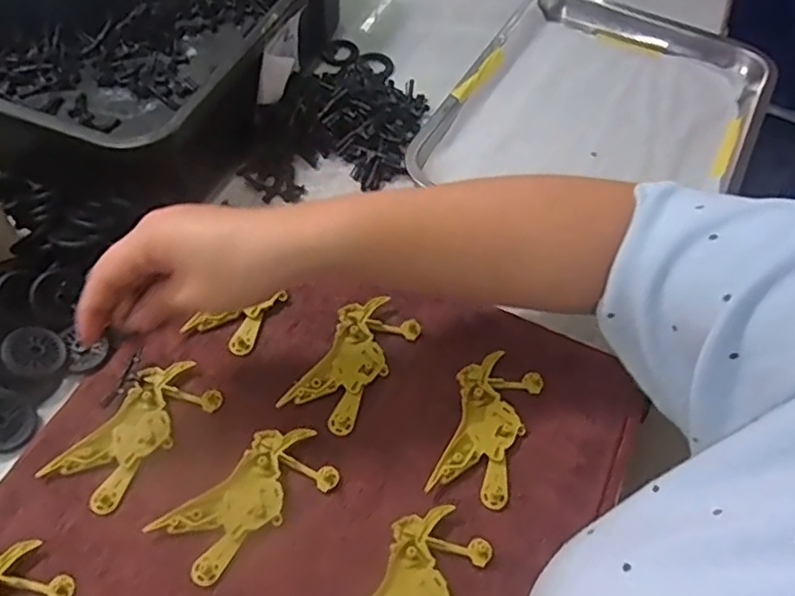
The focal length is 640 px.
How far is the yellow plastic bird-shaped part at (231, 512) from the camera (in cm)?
38.2
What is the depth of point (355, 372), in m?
0.428
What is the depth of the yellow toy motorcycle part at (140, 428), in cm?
40.4
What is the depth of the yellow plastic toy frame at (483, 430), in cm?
41.0
